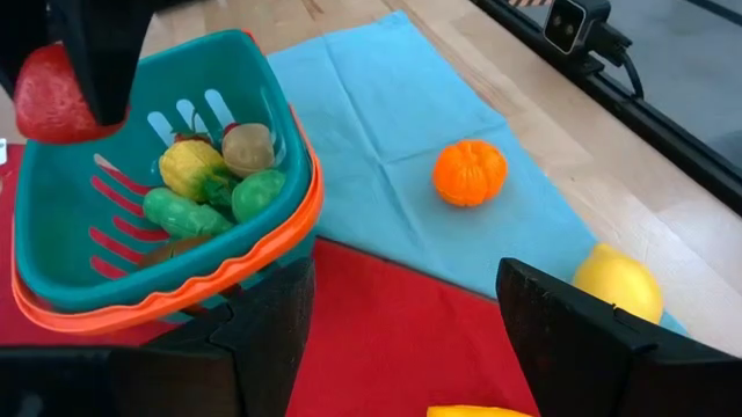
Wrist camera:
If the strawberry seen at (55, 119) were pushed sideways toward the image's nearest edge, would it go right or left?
Left
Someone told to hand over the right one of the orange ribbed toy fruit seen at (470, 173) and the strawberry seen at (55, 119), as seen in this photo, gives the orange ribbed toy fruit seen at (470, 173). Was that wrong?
No
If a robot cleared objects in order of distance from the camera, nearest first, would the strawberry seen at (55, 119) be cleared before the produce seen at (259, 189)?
Yes
